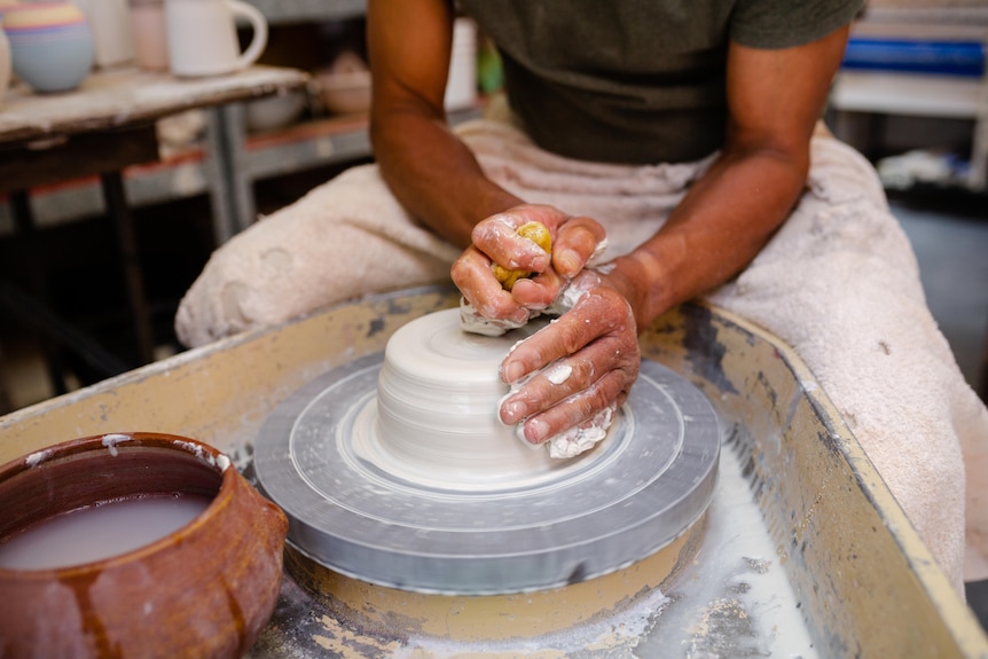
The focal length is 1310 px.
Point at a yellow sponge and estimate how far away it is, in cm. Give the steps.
Location: (533, 236)
Endpoints: (502, 285), (545, 225)
Span in pixels = sqrt((545 - 502)^2 + (285 - 225)^2) = 74 px
Physical span: about 5.5 cm
Distance from the camera = focal length * physical span / span in pixels = 1310 * 5.5 / 74 = 97.4 cm
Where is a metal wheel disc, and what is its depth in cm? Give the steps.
Location: (488, 522)
Endpoints: (261, 491), (712, 491)
Span in pixels = 712 - 261 = 451 px
Physical span: about 32.0 cm
Distance from the camera = focal length * physical span / span in pixels = 1310 * 32.0 / 451 = 92.9 cm
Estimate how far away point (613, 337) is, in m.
0.979
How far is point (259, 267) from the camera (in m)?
1.201
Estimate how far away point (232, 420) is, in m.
1.109
